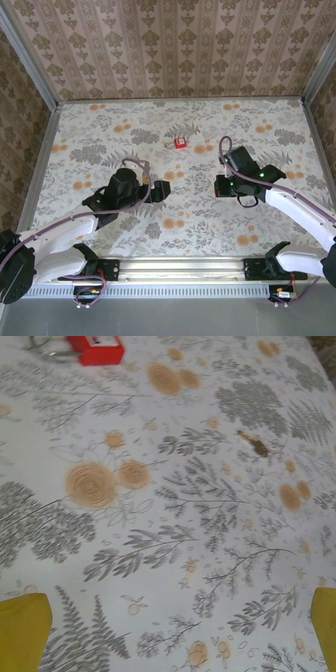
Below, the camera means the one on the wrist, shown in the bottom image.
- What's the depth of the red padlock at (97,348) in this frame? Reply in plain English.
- 0.262 metres or so.
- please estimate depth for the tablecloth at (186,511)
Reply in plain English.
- About 0.266 metres from the camera.
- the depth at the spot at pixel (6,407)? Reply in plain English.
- Maybe 0.217 metres.
